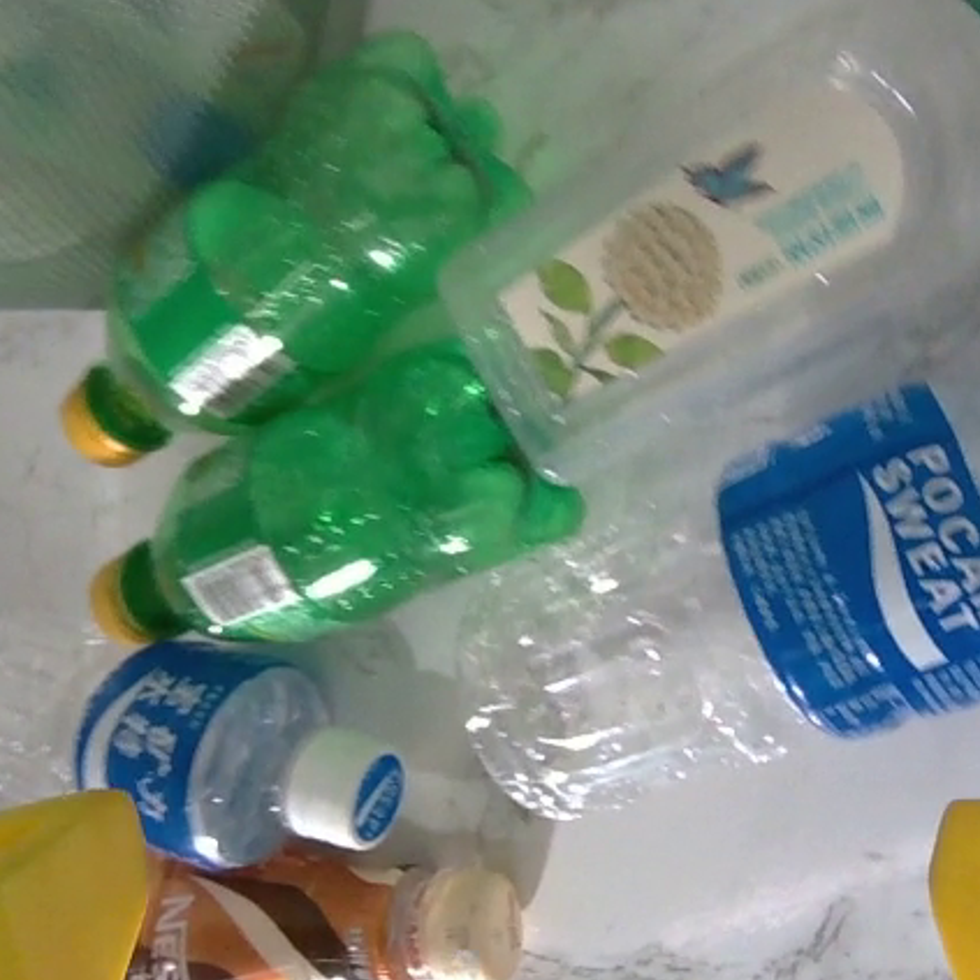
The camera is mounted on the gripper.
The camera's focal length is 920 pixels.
**Which side edge of the image, left or right, would the Pocari Sweat bottle at column 883, row 568 reach if pushed sideways along the longest route out?**
left

**Suppose a laser rangefinder on the camera measures both. Which reflection returns later, the brown-orange Nescafe bottle at column 260, row 944 or the Pocari Sweat bottle at column 883, row 568?**
the brown-orange Nescafe bottle

**If the camera turned away from the brown-orange Nescafe bottle at column 260, row 944 by mistake, from which edge of the view would the brown-orange Nescafe bottle at column 260, row 944 leave, left or right?**
left

**Counting objects from the left edge of the photo, would the Pocari Sweat bottle at column 883, row 568 be counted before the green bottle at column 269, row 283?**
no

**Calling sorted(objects, key=lambda o: o.y) on pixel coordinates with y pointing down, which is first, the brown-orange Nescafe bottle at column 260, row 944 or the Pocari Sweat bottle at column 883, row 568?**
the Pocari Sweat bottle

**In a depth visualization where nearer surfaces are drawn brighter, which would appear brighter, the brown-orange Nescafe bottle at column 260, row 944 or the Pocari Sweat bottle at column 883, row 568?**
the Pocari Sweat bottle

